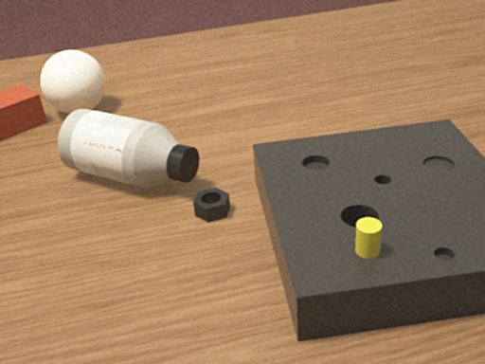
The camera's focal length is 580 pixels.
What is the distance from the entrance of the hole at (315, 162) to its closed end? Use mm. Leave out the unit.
6
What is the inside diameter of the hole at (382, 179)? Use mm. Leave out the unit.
12
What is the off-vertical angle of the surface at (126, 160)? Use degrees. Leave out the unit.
20
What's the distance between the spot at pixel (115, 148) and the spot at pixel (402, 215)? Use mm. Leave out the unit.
233
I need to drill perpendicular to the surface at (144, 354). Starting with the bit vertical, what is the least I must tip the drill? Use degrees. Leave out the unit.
0
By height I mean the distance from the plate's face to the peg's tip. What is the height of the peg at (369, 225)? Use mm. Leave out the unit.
20
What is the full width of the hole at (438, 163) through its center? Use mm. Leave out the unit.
23
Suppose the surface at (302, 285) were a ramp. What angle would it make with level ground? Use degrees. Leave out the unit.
0
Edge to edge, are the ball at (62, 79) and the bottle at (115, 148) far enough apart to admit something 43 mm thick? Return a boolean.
True
